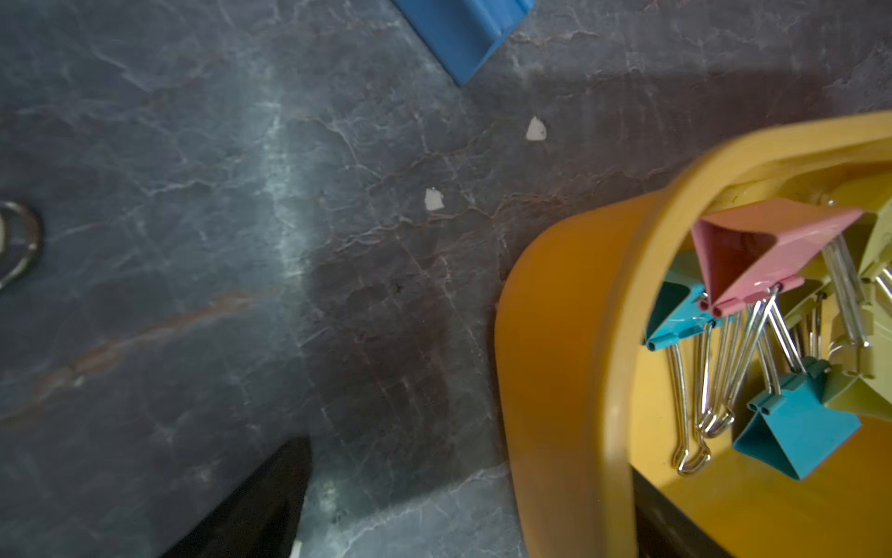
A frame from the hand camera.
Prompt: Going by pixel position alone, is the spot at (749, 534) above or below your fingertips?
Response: Below

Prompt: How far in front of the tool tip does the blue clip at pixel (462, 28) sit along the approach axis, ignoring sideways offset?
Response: 0.049 m

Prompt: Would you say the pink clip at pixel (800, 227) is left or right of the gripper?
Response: Right

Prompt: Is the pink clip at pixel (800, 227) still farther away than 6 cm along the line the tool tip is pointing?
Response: No

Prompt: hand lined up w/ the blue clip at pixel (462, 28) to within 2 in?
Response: No

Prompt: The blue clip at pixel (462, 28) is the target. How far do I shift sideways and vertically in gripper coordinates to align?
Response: Right by 0.006 m and up by 0.107 m

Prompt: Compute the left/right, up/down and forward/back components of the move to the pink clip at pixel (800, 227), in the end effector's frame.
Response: Right by 0.107 m, up by 0.058 m and forward by 0.027 m

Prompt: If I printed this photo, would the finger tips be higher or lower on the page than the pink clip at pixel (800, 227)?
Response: Lower

